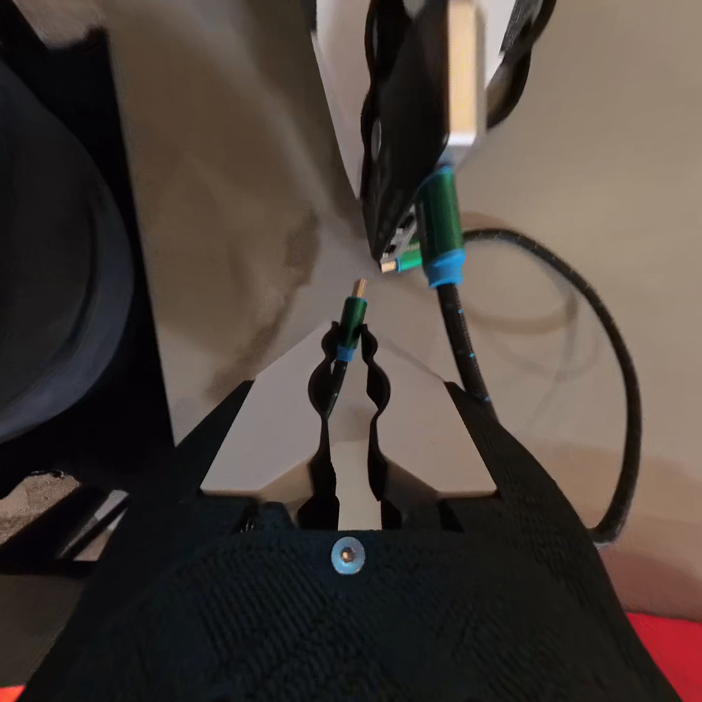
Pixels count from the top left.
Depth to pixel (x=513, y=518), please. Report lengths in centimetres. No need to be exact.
6 centimetres
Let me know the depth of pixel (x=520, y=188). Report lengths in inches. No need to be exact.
7 inches
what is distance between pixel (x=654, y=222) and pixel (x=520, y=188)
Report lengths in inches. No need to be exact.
4 inches
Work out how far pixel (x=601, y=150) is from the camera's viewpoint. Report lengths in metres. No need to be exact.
0.19 metres
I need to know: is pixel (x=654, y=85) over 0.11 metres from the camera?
Yes
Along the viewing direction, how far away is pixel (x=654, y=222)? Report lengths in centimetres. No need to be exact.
19 centimetres
